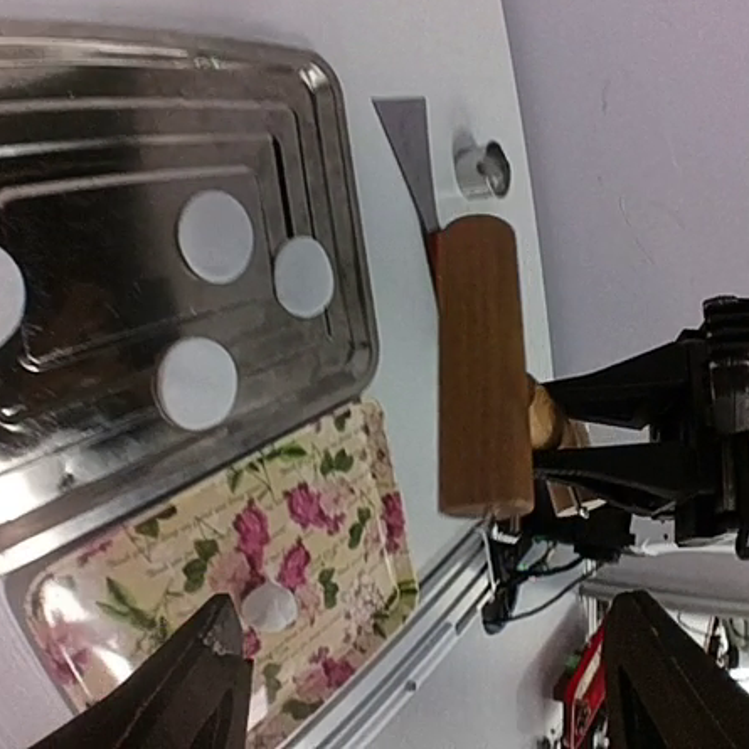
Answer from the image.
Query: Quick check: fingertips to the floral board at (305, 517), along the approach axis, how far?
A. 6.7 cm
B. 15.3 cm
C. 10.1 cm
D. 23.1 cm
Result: D
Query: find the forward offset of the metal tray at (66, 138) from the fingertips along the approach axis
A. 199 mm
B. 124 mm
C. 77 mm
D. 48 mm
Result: A
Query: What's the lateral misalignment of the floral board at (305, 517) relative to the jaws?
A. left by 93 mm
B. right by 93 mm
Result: A
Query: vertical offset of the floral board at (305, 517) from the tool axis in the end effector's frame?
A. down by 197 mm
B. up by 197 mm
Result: A
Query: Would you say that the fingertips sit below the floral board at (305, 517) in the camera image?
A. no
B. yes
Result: B
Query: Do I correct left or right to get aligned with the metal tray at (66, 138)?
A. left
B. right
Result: A
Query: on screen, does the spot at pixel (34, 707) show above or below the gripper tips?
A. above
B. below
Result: B
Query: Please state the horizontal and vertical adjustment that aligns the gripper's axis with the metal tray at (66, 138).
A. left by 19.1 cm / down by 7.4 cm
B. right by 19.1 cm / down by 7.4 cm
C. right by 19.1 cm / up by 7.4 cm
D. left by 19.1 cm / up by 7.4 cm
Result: D
